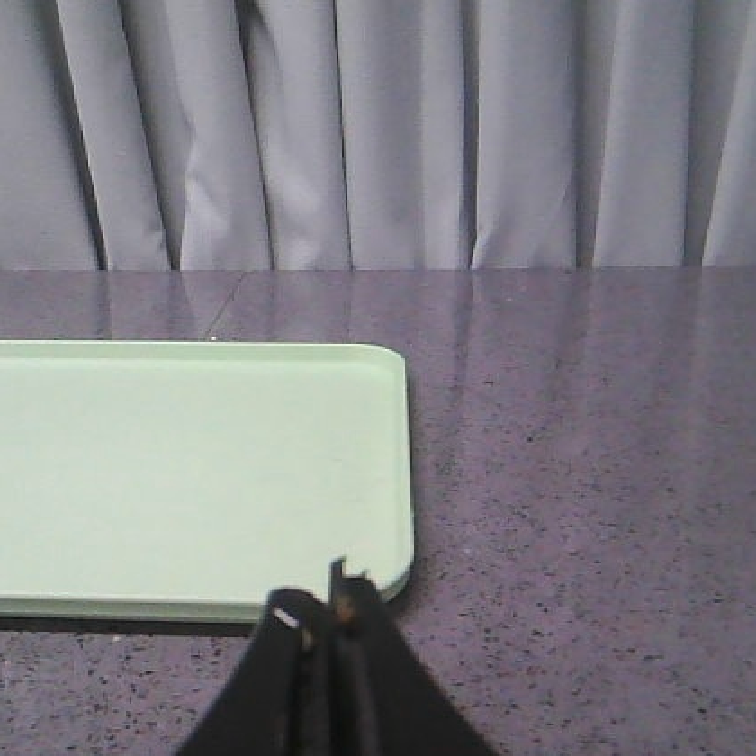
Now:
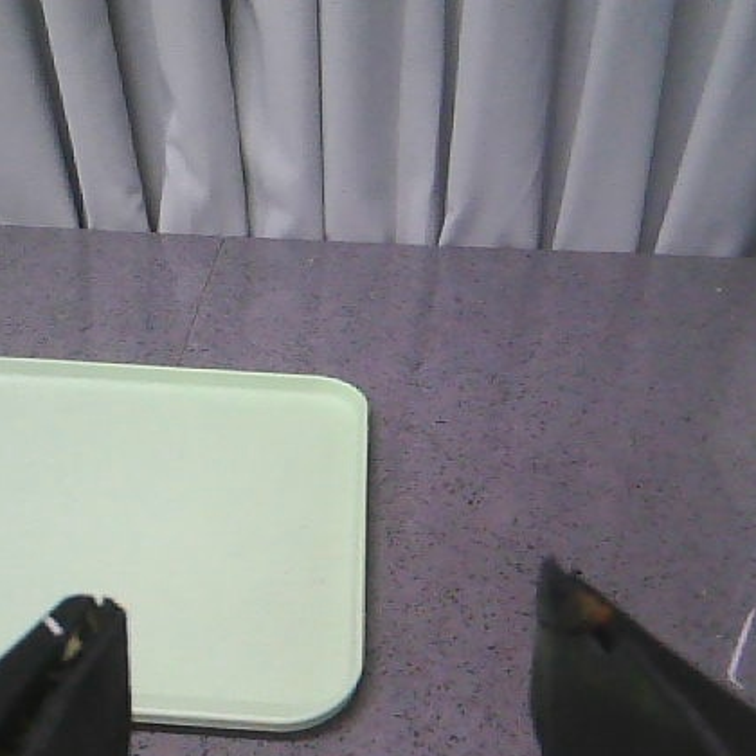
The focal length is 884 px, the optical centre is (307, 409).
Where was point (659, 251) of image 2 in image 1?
[707, 263]
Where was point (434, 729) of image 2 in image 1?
[511, 626]
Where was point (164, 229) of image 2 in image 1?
[186, 266]
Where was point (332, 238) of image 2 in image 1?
[359, 267]
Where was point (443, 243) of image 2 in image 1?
[476, 265]
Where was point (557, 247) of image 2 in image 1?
[597, 264]
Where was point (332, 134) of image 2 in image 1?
[354, 156]
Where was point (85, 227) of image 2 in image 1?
[105, 268]
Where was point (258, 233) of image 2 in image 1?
[282, 265]
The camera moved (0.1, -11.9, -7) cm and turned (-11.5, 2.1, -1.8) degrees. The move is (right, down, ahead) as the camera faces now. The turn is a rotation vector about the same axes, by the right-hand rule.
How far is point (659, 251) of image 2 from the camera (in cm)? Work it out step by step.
Match in image 1: (707, 263)
Lens distortion: small
Without the rotation = (707, 263) rotated by (11.5, -2.1, 1.8) degrees = (696, 89)
Disparity in y = 89 - 251 = -162 px
Pixels from centre = 89 - 409 = -320 px
Depth = (focal length · move down - pixels from centre · move ahead) / disparity = (884 · (-11.9) - (-320) · (-7)) / (-162) = (-10519.6 - 2240) / (-162) = -12759.6 / (-162) = 78.8 cm
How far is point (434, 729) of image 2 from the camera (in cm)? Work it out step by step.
Match in image 1: (511, 626)
Lens distortion: small
Without the rotation = (511, 626) rotated by (11.5, -2.1, 1.8) degrees = (468, 449)
Disparity in y = 449 - 729 = -280 px
Pixels from centre = 449 - 409 = 40 px
Depth = (focal length · move down - pixels from centre · move ahead) / disparity = (884 · (-11.9) - 40 · (-7)) / (-280) = (-10519.6 - (-280)) / (-280) = -10239.6 / (-280) = 36.6 cm
